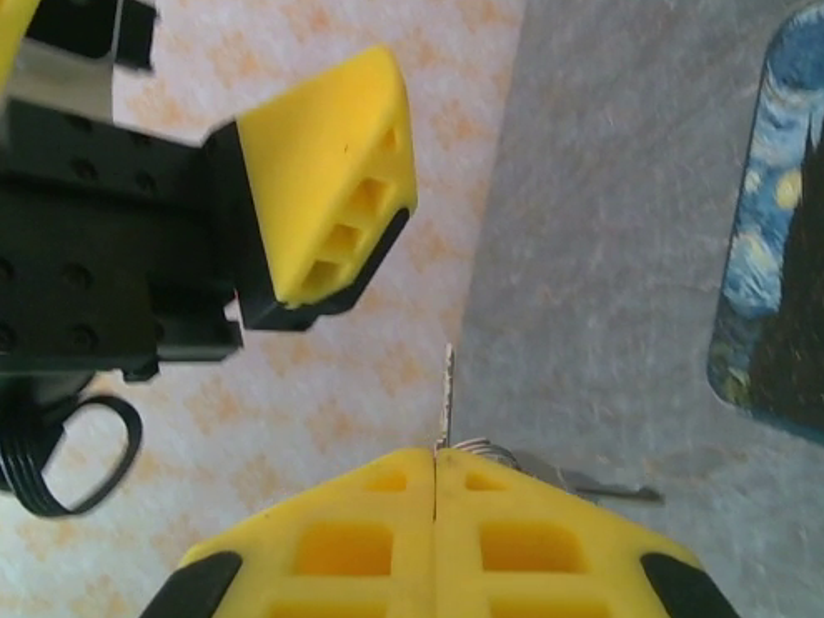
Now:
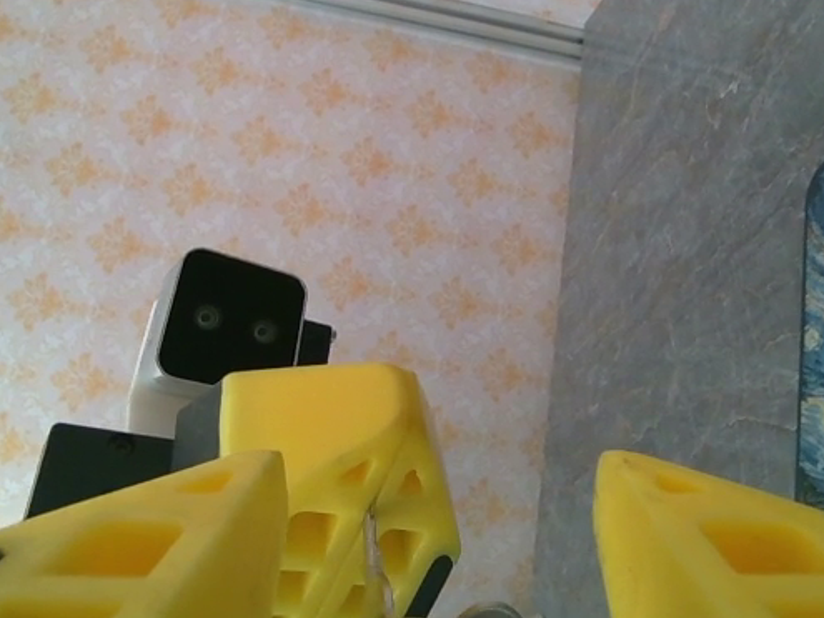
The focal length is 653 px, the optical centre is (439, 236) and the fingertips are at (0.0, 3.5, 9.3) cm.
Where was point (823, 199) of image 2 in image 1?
[783, 52]
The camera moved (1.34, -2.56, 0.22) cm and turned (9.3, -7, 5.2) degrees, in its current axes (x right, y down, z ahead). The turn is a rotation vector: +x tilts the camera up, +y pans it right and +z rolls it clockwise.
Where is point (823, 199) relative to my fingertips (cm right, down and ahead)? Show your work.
Same point in image 1: (783, 52)
Lens distortion: small
With the camera's turn undone = (783, 52) rotated by (-9.3, 7, -5.2) degrees = (862, 118)
Disparity in y = 118 - 199 = -81 px
Pixels from centre = 118 - 236 = -118 px
Depth = (focal length * move down - pixels from centre * move ahead) / disparity = (653 * (-2.56) - (-118) * 0.22) / (-81) = (-1671.68 - (-25.96)) / (-81) = -1645.72 / (-81) = 20.3 cm
Right of the camera = (x - centre x) * depth / focal length = (823 - 439) * 20.3 / 653 = 11.9 cm
Down from the camera = (y - centre y) * depth / focal length = (199 - 236) * 20.3 / 653 = -1.2 cm
From the fingertips = (right, down, depth) - fingertips = (11.9, -1.2, 20.3) - (0.0, 3.5, 9.3) = (11.9, -4.7, 11.0) cm
Is that point where the fingertips would close? no
